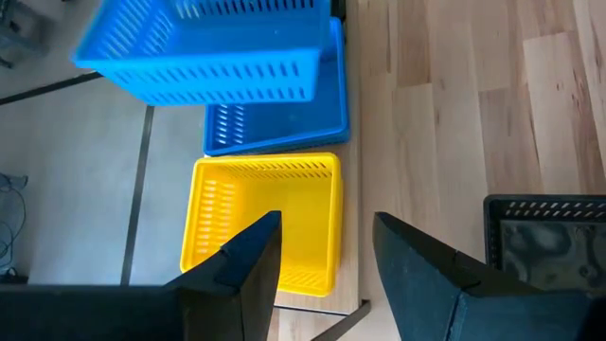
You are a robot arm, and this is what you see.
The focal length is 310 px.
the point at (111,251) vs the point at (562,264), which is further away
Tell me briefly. The point at (111,251) is more distant.
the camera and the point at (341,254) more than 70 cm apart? no
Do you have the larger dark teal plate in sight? no
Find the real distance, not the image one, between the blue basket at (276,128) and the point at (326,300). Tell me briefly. I get 20.0 cm.
